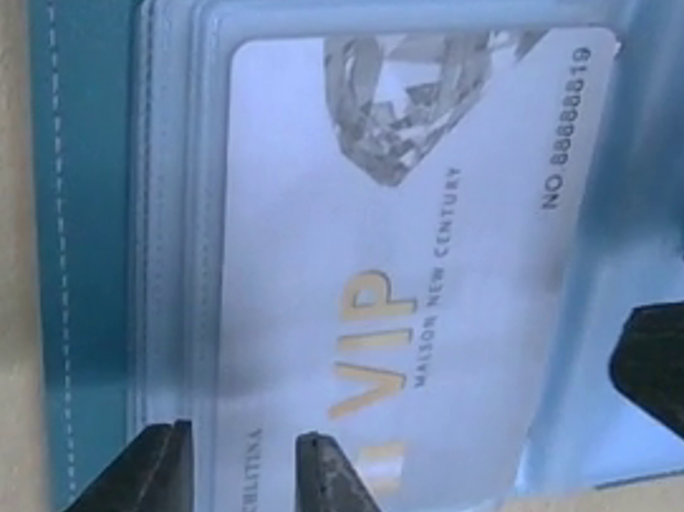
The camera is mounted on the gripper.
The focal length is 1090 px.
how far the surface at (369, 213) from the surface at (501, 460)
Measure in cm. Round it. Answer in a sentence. Taking depth into account, the surface at (369, 213) and the surface at (501, 460) are 6 cm apart.
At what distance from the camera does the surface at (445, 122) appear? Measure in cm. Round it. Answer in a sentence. By my estimate, the surface at (445, 122) is 15 cm from the camera.
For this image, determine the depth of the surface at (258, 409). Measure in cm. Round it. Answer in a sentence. The depth at the surface at (258, 409) is 16 cm.
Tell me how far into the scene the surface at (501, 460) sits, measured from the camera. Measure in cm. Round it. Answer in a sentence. From the viewpoint of this photo, the surface at (501, 460) is 19 cm away.
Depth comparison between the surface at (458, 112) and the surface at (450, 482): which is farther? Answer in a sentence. Depth comparison of the surface at (458, 112) and the surface at (450, 482): the farther is the surface at (450, 482).
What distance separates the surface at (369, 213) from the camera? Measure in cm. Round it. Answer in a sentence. Relative to the camera, the surface at (369, 213) sits at a depth of 15 cm.
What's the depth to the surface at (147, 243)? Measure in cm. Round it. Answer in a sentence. Seen from the camera, the surface at (147, 243) lies at a depth of 15 cm.
